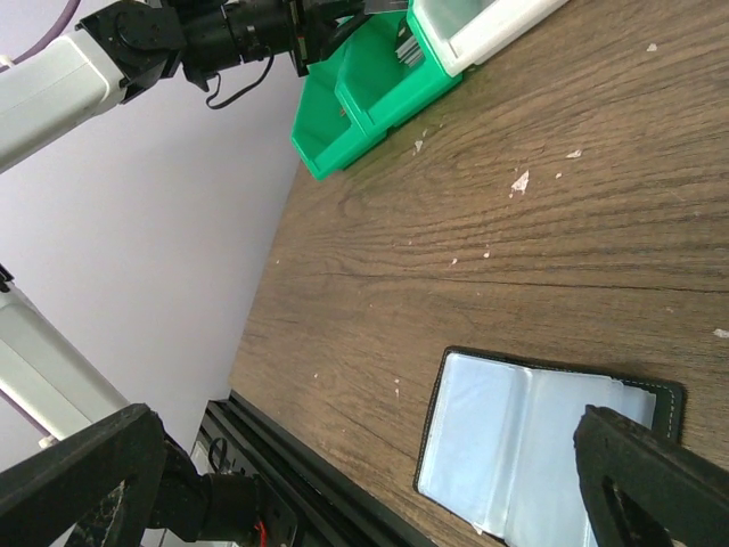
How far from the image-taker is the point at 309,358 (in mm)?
509

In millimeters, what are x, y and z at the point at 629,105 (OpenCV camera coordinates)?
(167, -105, 275)

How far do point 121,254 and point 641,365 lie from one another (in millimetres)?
693

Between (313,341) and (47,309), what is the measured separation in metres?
0.415

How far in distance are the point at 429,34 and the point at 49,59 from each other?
0.321 meters

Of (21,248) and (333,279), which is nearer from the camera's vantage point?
(333,279)

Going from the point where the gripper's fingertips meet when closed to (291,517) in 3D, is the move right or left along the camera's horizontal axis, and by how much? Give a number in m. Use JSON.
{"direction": "left", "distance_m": 0.068}

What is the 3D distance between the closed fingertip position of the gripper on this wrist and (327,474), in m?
0.355

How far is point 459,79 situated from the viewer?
16.66 inches

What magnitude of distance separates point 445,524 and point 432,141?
0.335m

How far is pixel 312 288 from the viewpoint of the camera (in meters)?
0.562

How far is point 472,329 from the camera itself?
0.321 metres

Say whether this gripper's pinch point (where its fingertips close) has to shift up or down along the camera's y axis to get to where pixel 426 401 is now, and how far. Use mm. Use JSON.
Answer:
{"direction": "down", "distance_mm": 62}

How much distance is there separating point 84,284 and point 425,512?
0.597m

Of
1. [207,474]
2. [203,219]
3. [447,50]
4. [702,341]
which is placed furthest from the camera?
[203,219]

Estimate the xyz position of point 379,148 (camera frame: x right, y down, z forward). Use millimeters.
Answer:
(21, -150, 535)

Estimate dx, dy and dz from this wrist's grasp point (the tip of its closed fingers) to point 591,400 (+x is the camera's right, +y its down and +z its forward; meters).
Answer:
(0.108, 0.027, 0.116)

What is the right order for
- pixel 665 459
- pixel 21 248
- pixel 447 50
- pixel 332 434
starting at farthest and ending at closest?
pixel 21 248 > pixel 332 434 > pixel 447 50 > pixel 665 459

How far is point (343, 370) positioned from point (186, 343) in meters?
0.400

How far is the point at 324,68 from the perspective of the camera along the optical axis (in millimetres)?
626

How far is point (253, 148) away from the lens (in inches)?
31.23

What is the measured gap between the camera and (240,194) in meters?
0.782

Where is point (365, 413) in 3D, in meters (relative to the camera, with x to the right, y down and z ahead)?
(0.002, 0.123, 0.391)

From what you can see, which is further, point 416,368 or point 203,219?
point 203,219

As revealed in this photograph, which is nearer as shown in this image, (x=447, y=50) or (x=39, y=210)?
(x=447, y=50)

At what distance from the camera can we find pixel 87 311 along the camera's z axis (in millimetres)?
658

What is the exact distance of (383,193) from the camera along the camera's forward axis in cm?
49.4
